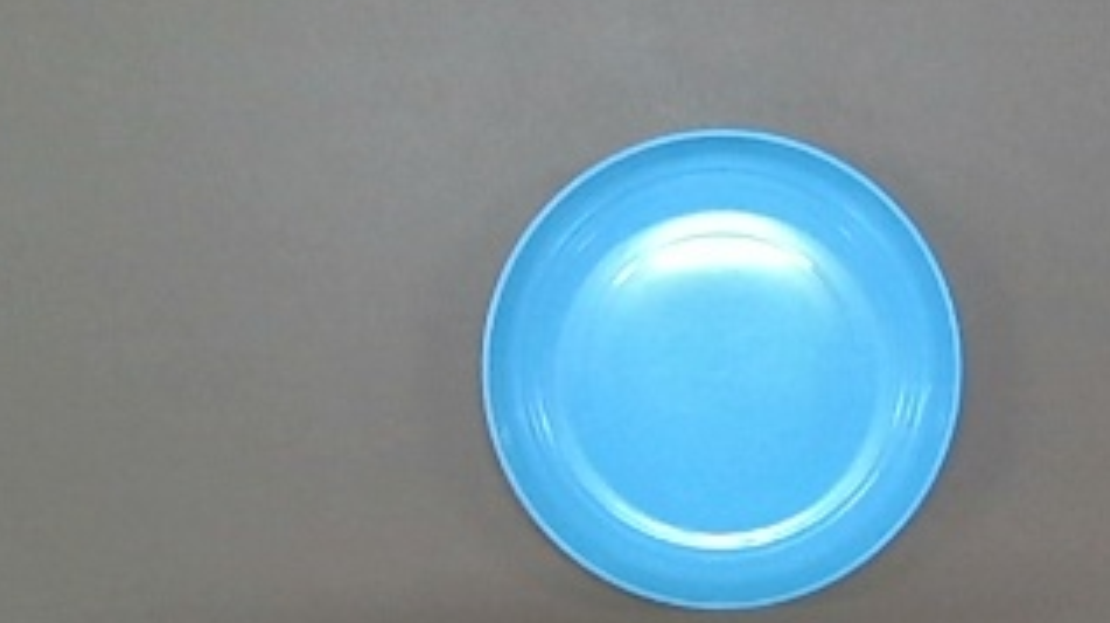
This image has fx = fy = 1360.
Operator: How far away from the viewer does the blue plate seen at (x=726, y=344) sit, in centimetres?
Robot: 57.5 cm
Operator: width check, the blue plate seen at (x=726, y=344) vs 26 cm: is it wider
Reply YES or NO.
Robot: NO
